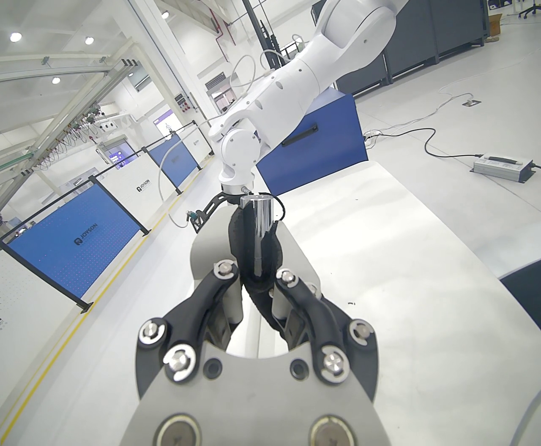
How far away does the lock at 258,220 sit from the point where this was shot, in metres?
0.124 meters
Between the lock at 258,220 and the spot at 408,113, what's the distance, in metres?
2.945 meters
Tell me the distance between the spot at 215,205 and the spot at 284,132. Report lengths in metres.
0.202 meters
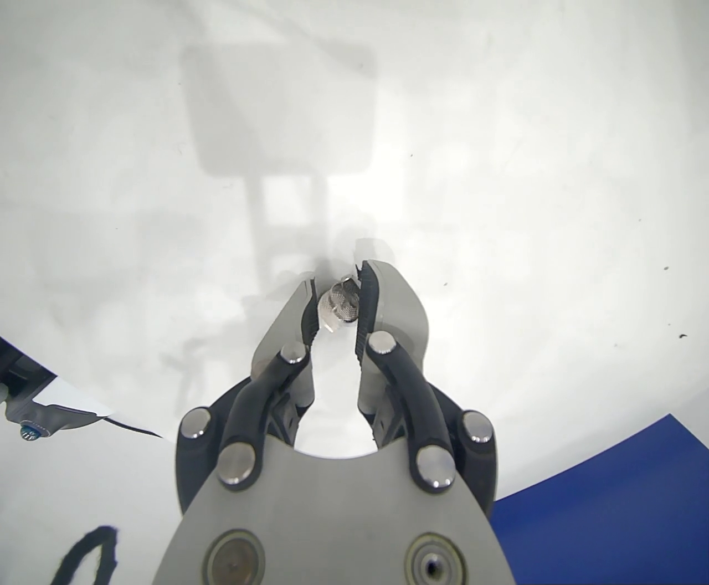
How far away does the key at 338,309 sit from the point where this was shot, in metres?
0.119 meters
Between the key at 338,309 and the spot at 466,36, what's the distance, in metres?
0.118 meters
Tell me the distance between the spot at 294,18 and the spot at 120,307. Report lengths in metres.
0.150 meters
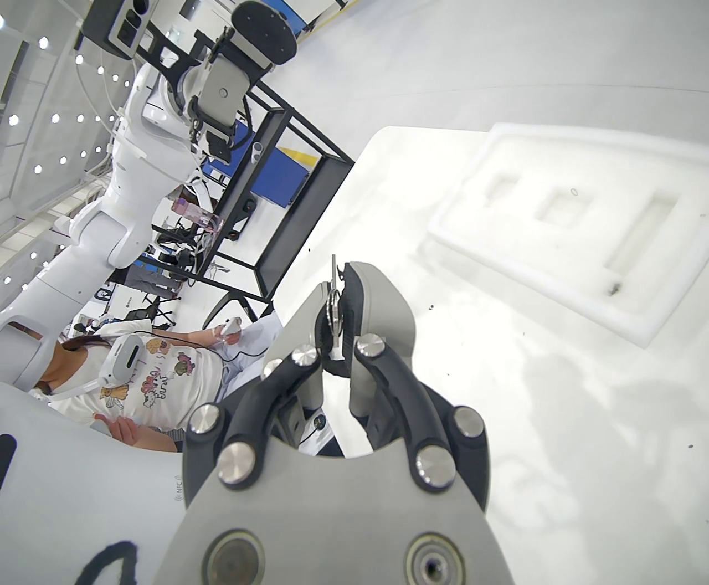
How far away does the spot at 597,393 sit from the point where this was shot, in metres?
0.250 meters
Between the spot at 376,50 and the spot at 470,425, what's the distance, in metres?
3.281 meters
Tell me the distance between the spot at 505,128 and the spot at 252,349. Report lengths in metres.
0.908 meters
